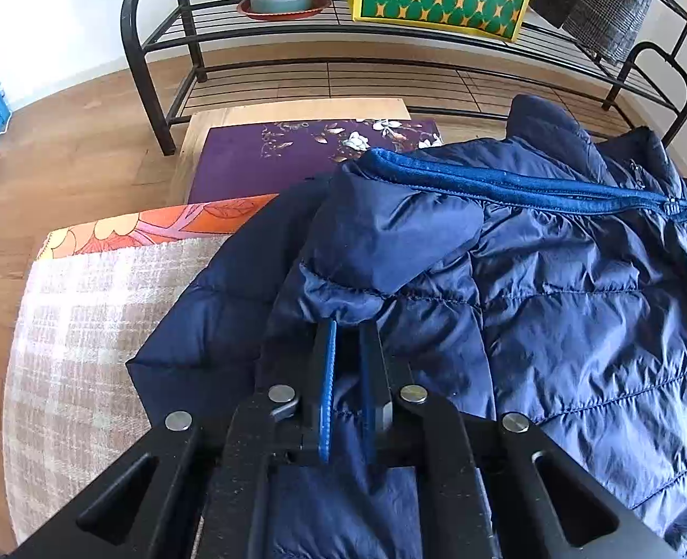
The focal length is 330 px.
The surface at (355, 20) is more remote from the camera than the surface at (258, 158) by 81 mm.
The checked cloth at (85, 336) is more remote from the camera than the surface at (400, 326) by 22 mm.
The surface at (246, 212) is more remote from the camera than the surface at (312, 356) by 93 mm.
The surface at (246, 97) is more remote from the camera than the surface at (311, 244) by 537 mm.
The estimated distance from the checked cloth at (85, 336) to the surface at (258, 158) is 281 mm.
